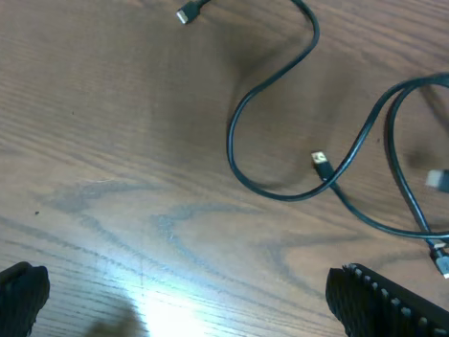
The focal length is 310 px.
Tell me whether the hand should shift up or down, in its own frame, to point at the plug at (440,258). Go down.
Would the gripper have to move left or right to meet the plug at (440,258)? For the plug at (440,258), it's right.
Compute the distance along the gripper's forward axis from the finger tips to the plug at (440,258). Around 7 inches forward.
